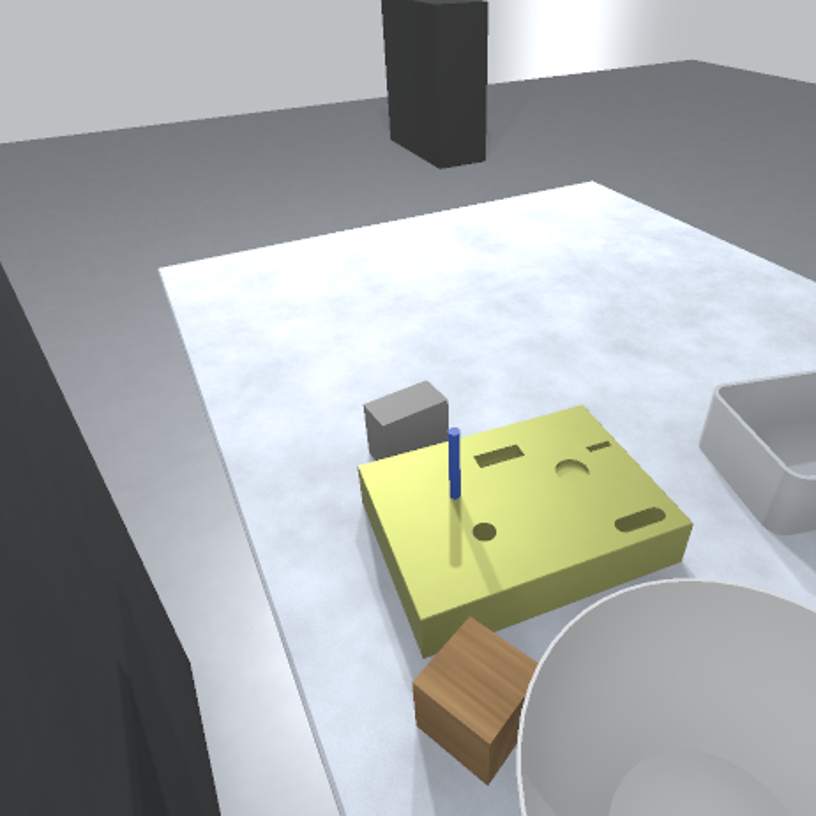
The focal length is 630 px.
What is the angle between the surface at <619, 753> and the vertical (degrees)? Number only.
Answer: 40
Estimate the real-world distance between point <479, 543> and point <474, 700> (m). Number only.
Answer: 0.088
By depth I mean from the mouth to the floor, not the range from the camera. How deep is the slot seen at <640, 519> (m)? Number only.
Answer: 0.013
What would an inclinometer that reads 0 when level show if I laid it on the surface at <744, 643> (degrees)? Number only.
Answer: 64
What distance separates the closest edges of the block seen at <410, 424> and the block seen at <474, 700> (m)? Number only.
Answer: 0.145
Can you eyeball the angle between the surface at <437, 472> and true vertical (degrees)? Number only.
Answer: 90
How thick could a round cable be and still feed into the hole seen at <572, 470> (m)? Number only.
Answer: 0.020
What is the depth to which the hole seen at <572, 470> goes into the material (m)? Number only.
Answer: 0.003
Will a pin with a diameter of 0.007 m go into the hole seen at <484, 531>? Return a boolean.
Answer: true
